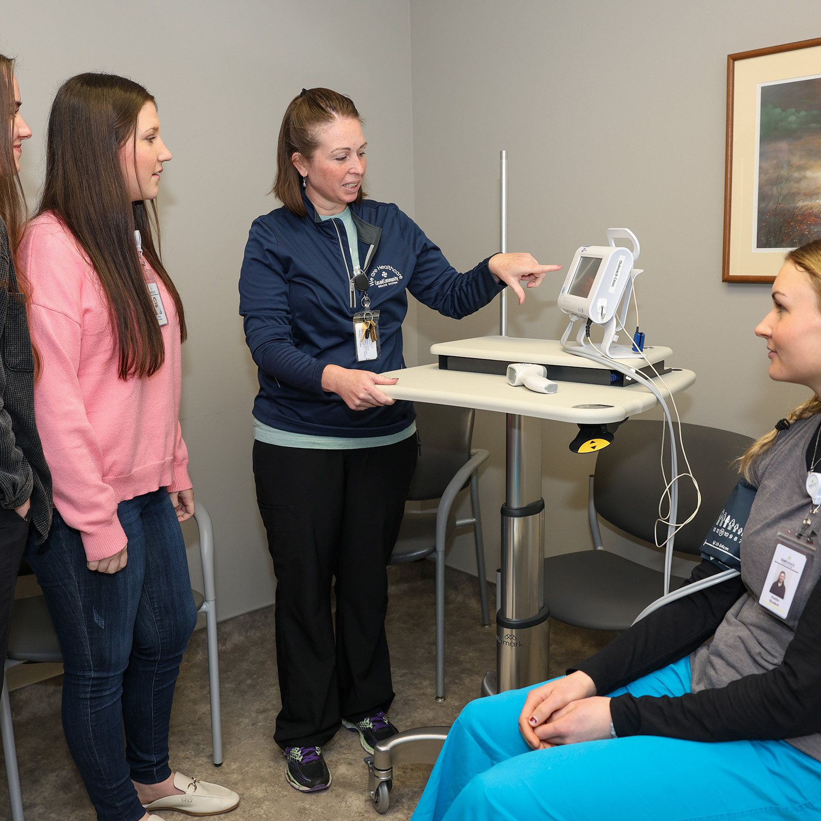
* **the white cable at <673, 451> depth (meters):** 1.9
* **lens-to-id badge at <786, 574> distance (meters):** 1.5
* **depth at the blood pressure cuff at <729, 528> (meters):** 1.7
